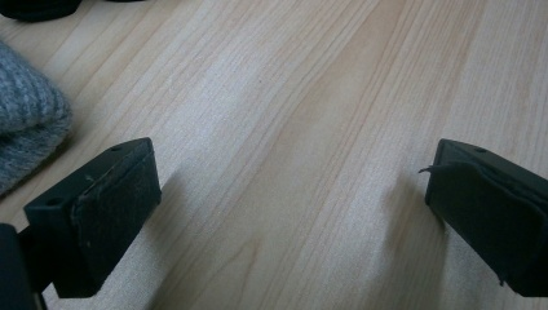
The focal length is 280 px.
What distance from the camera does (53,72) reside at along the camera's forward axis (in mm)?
115

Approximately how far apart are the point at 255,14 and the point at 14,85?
9.4 cm

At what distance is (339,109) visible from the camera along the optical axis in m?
0.110

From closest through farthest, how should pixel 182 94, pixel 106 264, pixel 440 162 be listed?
pixel 106 264 → pixel 440 162 → pixel 182 94

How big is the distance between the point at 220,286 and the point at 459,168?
76 millimetres

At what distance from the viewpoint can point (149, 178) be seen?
80 mm

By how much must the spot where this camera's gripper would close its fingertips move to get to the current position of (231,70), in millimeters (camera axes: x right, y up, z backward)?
(-27, 37, -5)

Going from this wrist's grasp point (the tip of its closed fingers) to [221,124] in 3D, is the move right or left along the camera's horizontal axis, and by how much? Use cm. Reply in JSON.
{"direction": "left", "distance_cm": 3.0}

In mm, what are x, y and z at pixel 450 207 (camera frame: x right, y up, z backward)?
(49, -15, -78)

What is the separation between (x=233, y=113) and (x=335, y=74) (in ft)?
0.150

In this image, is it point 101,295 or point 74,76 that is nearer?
point 101,295

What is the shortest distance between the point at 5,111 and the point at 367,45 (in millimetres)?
130

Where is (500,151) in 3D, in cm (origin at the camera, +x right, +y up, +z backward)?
(8.5, 0.1, -10.5)

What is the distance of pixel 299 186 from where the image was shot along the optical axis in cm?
9.8

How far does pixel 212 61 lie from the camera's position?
0.119 m

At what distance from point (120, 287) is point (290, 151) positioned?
0.228 ft

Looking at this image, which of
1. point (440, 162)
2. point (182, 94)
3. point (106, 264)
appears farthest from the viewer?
point (182, 94)

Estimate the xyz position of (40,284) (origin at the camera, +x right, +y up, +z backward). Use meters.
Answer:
(-0.043, -0.024, -0.051)

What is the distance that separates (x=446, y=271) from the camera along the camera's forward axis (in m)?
0.088

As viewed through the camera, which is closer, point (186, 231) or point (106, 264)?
point (106, 264)

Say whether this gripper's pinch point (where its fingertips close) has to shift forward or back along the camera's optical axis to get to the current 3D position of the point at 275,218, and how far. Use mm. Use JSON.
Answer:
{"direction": "back", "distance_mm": 18}

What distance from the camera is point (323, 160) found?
4.02 inches

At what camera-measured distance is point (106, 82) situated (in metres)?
0.114

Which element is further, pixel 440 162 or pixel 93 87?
pixel 93 87

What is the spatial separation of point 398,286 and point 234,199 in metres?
0.059

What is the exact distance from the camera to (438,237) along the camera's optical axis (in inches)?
3.62

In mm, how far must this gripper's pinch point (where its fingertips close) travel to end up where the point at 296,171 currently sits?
12
